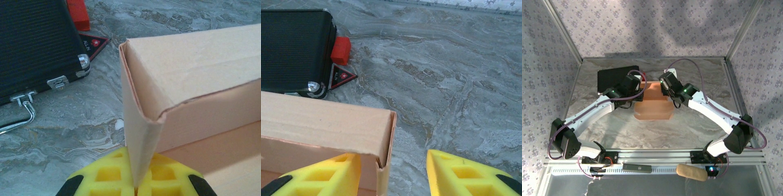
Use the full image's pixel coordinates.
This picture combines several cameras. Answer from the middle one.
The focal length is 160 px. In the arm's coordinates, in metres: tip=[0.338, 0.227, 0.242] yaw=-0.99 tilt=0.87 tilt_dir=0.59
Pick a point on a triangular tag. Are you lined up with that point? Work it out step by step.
Triangular tag: pixel (342, 76)
Where the gripper would land if it went straight down: (395, 166)
Gap right in the image ≈ -0.115 m
Gap up in the image ≈ 0.189 m
Image right, in the arm's axes = (cos(yaw), sin(yaw)) = (cos(-0.99), sin(-0.99)) = (0.549, -0.836)
Image up, in the arm's axes = (-sin(yaw), cos(yaw)) = (0.836, 0.549)
Move = gap right × image right + gap up × image up = -0.115 × (0.549, -0.836) + 0.189 × (0.836, 0.549) = (0.095, 0.200) m
Target = tip + move = (0.338, 0.227) + (0.095, 0.200) = (0.433, 0.427) m
Length of the move = √(0.095² + 0.200²) = 0.221 m
Lined up (within 0.02 m)? 0.221 ≥ 0.02, so no
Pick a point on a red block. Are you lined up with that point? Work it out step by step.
Red block: pixel (340, 50)
Where the gripper would land if it went straight down: (395, 166)
Gap right in the image ≈ -0.119 m
Gap up in the image ≈ 0.245 m
Image right, in the arm's axes = (cos(yaw), sin(yaw)) = (cos(-0.99), sin(-0.99)) = (0.549, -0.836)
Image up, in the arm's axes = (-sin(yaw), cos(yaw)) = (0.836, 0.549)
Move = gap right × image right + gap up × image up = -0.119 × (0.549, -0.836) + 0.245 × (0.836, 0.549) = (0.139, 0.234) m
Target = tip + move = (0.338, 0.227) + (0.139, 0.234) = (0.477, 0.461) m
Length of the move = √(0.139² + 0.234²) = 0.272 m
Lined up (within 0.02 m)? 0.272 ≥ 0.02, so no
